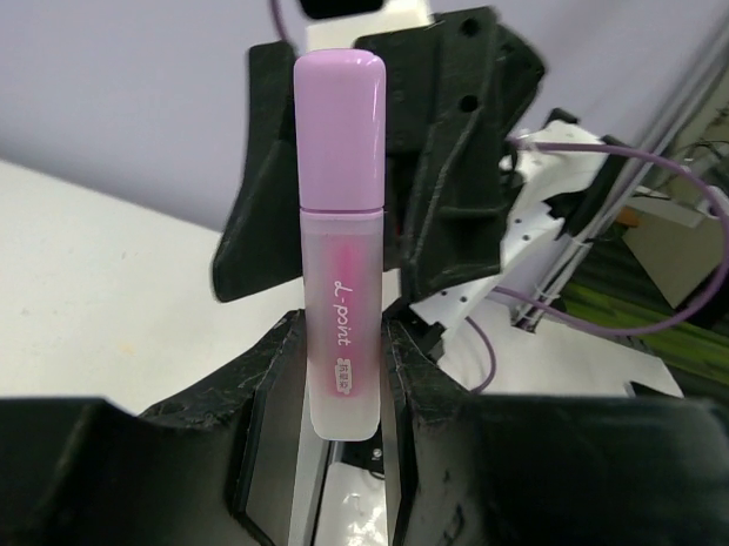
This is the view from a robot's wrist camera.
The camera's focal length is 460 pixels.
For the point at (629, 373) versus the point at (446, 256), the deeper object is the point at (629, 373).
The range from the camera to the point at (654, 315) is 289.9 centimeters.
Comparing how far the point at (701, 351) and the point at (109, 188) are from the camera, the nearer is the point at (109, 188).
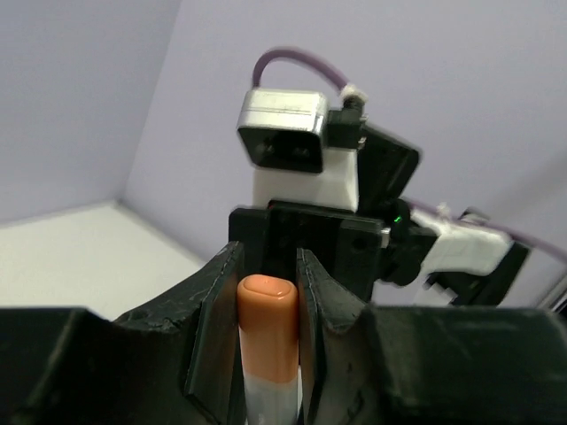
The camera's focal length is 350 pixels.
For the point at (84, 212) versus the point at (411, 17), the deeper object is the point at (84, 212).
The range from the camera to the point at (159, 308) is 8.0 centimeters.
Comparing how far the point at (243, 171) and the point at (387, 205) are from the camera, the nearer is the point at (387, 205).
